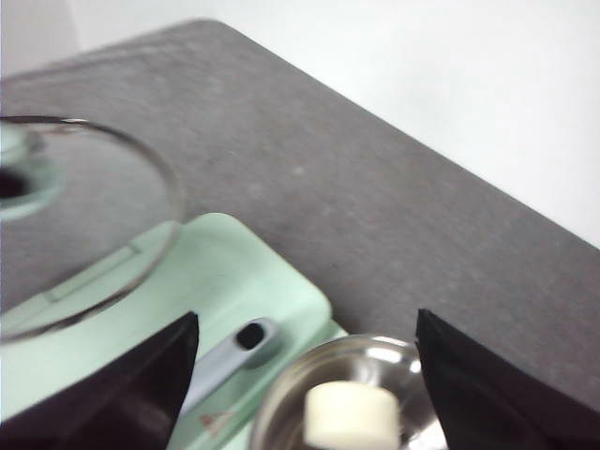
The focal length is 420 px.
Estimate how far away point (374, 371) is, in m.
0.287
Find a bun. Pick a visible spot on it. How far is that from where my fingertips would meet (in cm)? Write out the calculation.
Where the fingertips would meet: pixel (310, 325), depth ≈ 12.3 cm
Bun: pixel (349, 414), depth ≈ 26.5 cm
Ahead = object depth − fingertip depth = 26.5 − 12.3 = 14.2 cm
Right of the fingertips ≈ 2.5 cm
Down from the fingertips ≈ 9.0 cm
Distance = √(ahead² + right² + down²) = √(14.2² + 2.5² + 9.0²) = 17.0 cm
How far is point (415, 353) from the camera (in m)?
0.282
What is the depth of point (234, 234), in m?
0.394
